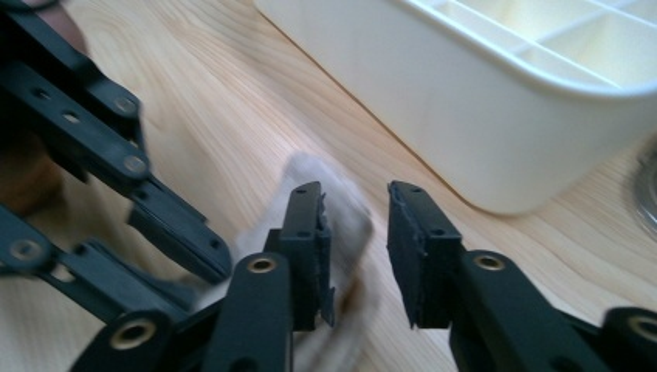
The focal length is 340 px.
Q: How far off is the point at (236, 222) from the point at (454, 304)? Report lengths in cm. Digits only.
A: 11.8
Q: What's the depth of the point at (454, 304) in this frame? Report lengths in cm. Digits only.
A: 6.5
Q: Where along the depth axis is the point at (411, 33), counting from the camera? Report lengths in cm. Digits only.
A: 13.7
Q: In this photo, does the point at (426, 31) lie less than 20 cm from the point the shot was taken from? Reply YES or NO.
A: YES.
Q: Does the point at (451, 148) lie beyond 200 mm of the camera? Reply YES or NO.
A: NO.
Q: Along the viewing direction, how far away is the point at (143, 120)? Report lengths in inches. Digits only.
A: 8.2
